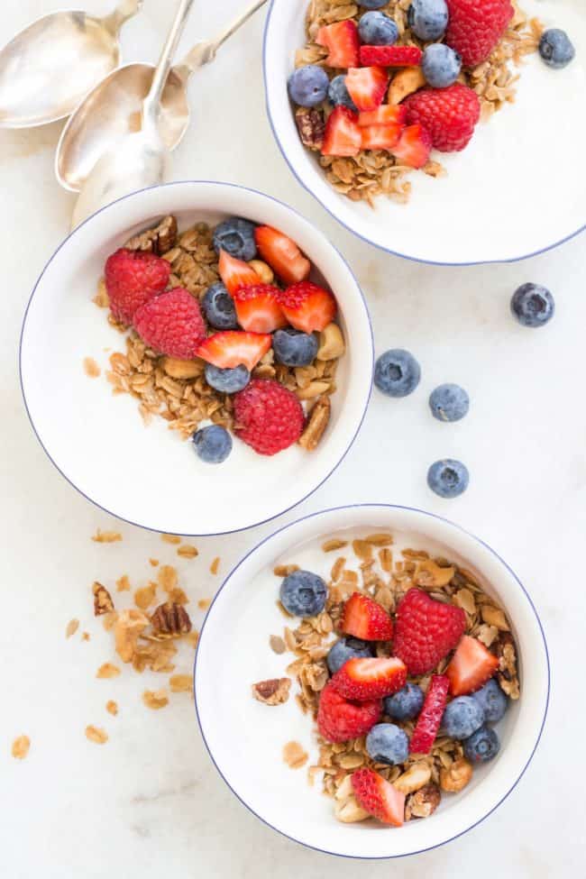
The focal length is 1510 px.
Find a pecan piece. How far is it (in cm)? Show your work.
Location: (316, 424)
Edge pixels: (306, 450), (326, 396)
Apparent size = sqrt((326 - 306)**2 + (450 - 396)**2) = 58 px
Physical size ~ 2.1 cm
Distance = focal length * physical size / apparent size = 1510 * 2.1 / 58 = 54.7 cm
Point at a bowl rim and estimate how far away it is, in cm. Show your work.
Location: (232, 187)
Edge pixels: (186, 179), (215, 536)
Apparent size = sqrt((215 - 186)**2 + (536 - 179)**2) = 358 px
Physical size ~ 12.3 cm
Distance = focal length * physical size / apparent size = 1510 * 12.3 / 358 = 51.9 cm
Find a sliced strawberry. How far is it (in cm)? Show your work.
Location: (430, 716)
Edge pixels: (417, 753), (443, 674)
Apparent size = sqrt((443 - 417)**2 + (753 - 674)**2) = 83 px
Physical size ~ 2.9 cm
Distance = focal length * physical size / apparent size = 1510 * 2.9 / 83 = 52.8 cm
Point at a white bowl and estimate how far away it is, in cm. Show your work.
Location: (115, 422)
Edge pixels: (72, 235), (267, 517)
Apparent size = sqrt((267 - 72)**2 + (517 - 235)**2) = 343 px
Physical size ~ 12.2 cm
Distance = focal length * physical size / apparent size = 1510 * 12.2 / 343 = 53.7 cm
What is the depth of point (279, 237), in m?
0.53
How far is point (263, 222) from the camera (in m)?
0.53
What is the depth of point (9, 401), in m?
0.57
